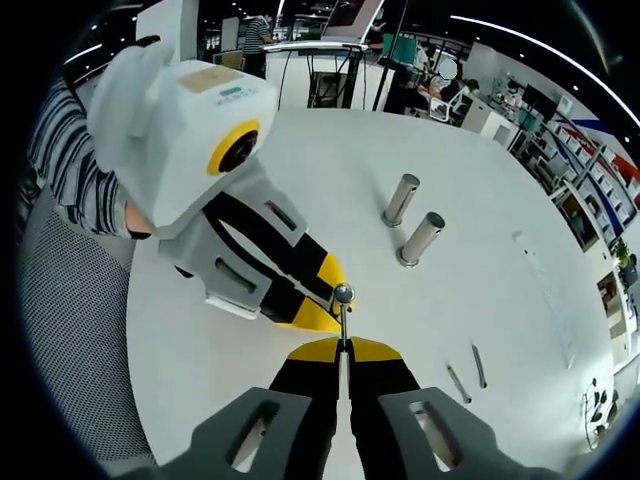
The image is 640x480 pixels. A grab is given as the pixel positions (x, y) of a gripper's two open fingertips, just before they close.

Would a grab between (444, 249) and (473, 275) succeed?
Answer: No

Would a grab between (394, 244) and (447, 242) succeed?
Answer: Yes

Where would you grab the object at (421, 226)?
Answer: [[404, 226], [437, 253]]

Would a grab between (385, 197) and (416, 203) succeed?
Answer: Yes

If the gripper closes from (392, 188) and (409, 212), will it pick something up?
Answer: Yes

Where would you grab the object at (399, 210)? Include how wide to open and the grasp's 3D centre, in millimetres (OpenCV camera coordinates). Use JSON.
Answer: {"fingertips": [[384, 191], [417, 209]], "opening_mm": 42, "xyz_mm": [73, -49, 219]}

